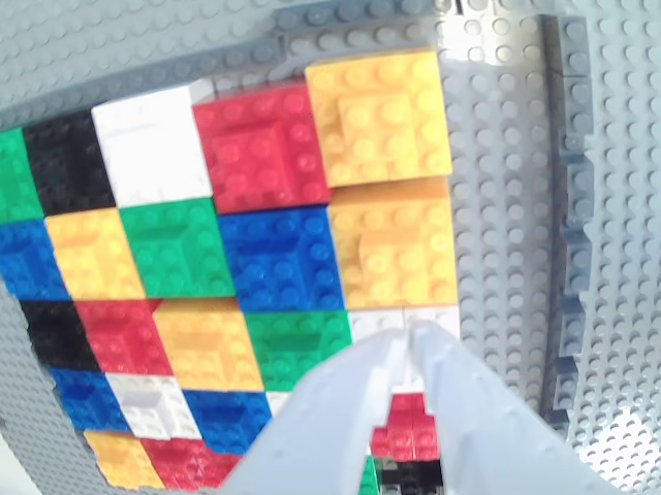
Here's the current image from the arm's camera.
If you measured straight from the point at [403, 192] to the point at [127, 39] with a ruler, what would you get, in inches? 3.8 in
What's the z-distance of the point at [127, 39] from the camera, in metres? 0.151 m
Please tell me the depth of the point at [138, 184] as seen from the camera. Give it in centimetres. 14.7 cm
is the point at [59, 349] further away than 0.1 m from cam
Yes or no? yes
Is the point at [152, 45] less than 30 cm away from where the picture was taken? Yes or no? yes
